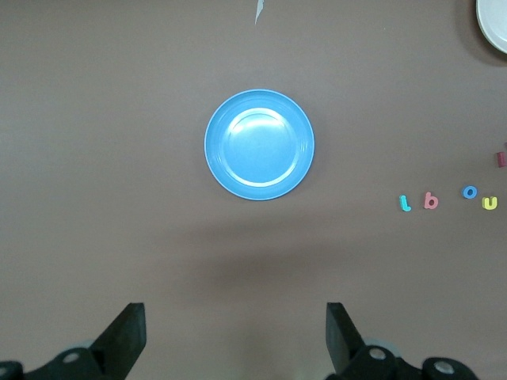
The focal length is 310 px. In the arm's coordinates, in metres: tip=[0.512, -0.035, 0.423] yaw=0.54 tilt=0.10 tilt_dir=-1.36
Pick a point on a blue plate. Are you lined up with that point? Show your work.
Blue plate: pixel (259, 142)
Where the gripper would land: (257, 186)
Offset right in the image ~ 0.005 m
Offset up in the image ~ 0.080 m
Image right, in the arm's axes = (cos(yaw), sin(yaw)) = (cos(0.54), sin(0.54)) = (0.858, 0.514)
Image up, in the arm's axes = (-sin(yaw), cos(yaw)) = (-0.514, 0.858)
Move = offset right * image right + offset up * image up = 0.005 * (0.858, 0.514) + 0.080 * (-0.514, 0.858) = (-0.037, 0.071) m
Goal = tip + move = (0.512, -0.035) + (-0.037, 0.071) = (0.475, 0.036) m
Distance to move = sqrt((-0.037)**2 + 0.071**2) = 0.080 m
Lined up (within 0.02 m)? 0.080 >= 0.02, so no
